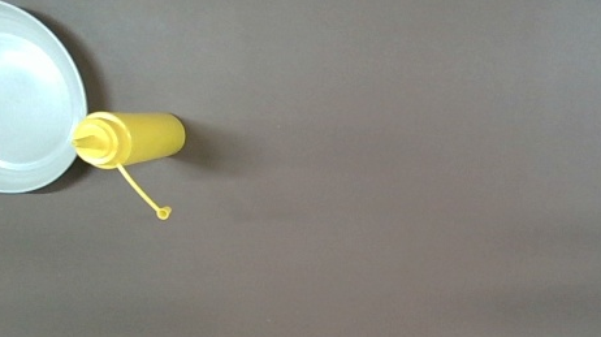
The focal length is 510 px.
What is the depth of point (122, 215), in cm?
58.5
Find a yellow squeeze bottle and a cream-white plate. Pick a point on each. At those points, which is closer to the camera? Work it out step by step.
Yellow squeeze bottle: pixel (112, 141), depth ~ 41.4 cm
Cream-white plate: pixel (13, 89), depth ~ 54.5 cm
Compare the depths: 41.4 < 54.5
Closer: yellow squeeze bottle
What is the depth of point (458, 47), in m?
0.530
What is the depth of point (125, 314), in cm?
61.8
